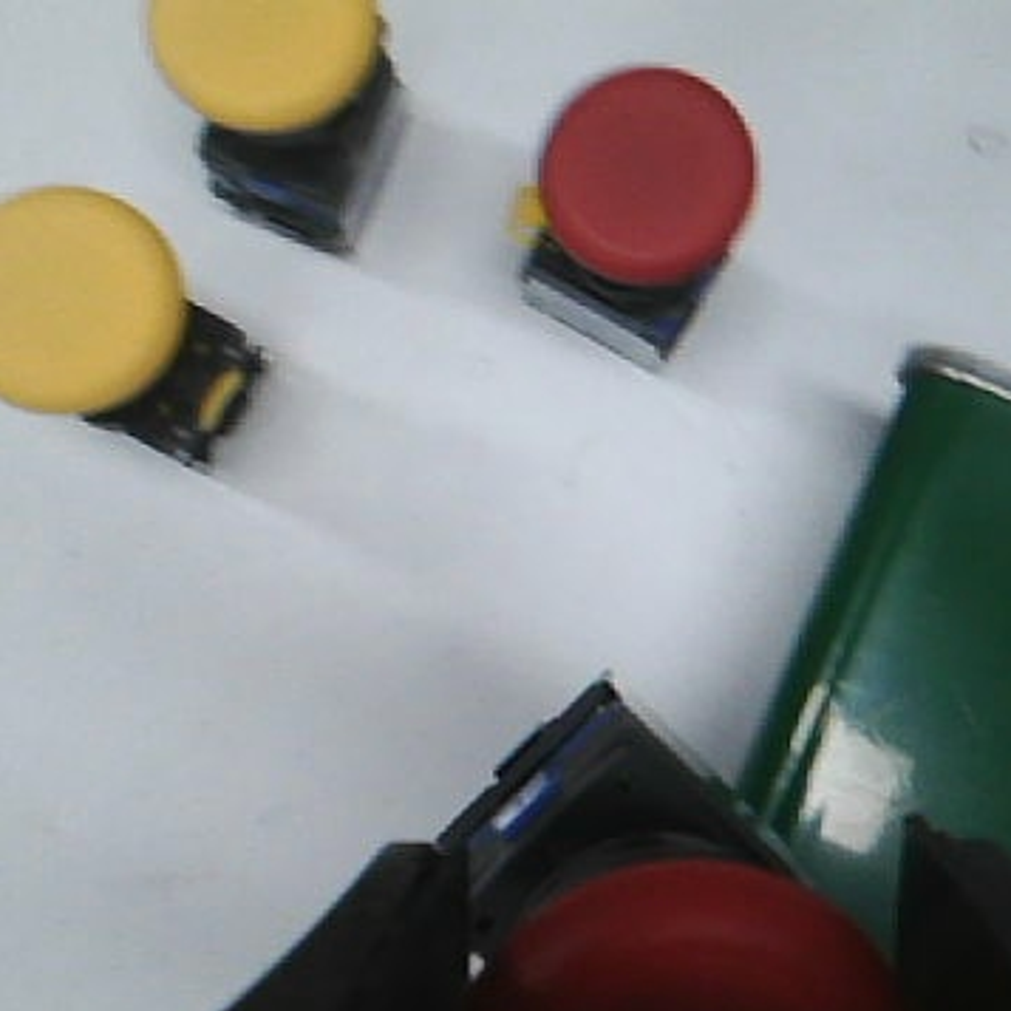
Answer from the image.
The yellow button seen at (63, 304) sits 23.0 cm from the camera.
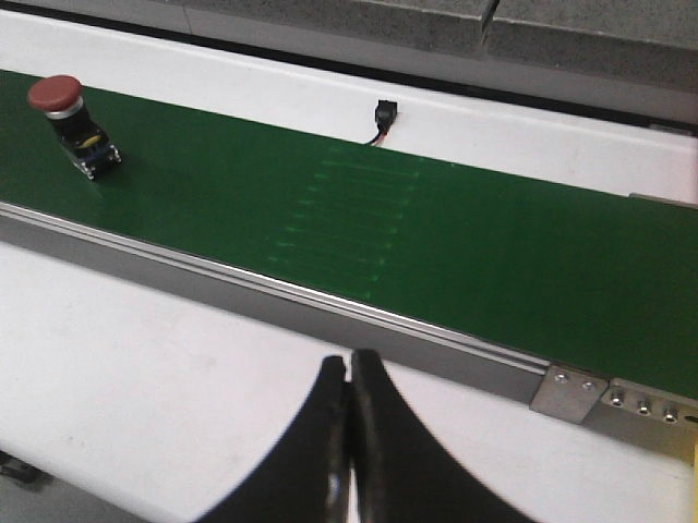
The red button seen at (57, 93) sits 37.1 cm from the camera.
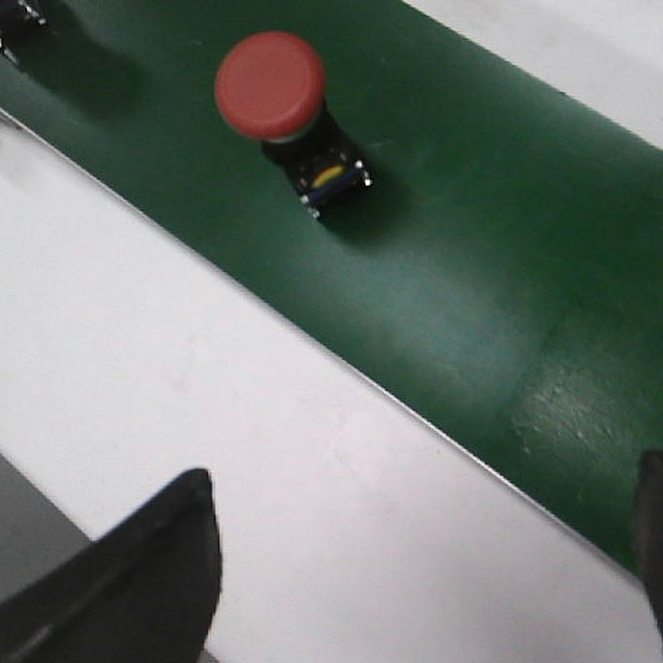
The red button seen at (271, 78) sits 23.7 cm from the camera.
